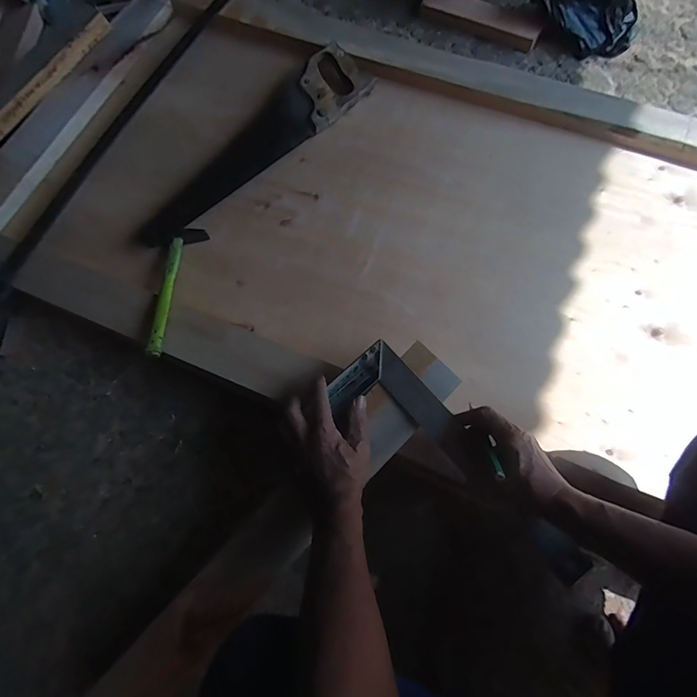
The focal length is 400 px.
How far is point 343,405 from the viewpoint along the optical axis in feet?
1.69

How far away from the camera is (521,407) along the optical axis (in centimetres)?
57.8

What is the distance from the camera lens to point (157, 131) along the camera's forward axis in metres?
0.73

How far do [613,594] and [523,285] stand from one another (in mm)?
458

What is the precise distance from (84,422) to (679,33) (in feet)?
4.73

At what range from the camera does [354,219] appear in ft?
2.24

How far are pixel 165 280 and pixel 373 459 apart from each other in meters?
0.42

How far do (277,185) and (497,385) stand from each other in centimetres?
49.4

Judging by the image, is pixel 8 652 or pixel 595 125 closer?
pixel 8 652

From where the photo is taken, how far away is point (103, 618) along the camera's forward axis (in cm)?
56.3

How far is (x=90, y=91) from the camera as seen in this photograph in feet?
2.49

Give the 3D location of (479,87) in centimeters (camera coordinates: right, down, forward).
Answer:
(24.2, -48.1, 74.4)

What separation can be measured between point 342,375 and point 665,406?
464 millimetres

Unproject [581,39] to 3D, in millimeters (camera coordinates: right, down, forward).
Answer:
(495, -658, 860)

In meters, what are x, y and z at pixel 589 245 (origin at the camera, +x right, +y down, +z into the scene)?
(0.395, -0.170, 0.663)

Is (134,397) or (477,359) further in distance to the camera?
(134,397)

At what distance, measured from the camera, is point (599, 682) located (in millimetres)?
513

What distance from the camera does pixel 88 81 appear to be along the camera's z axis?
0.76 m

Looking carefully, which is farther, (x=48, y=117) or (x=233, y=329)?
(x=48, y=117)

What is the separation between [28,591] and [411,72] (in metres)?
1.05

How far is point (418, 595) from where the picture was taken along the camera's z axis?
1.900 feet
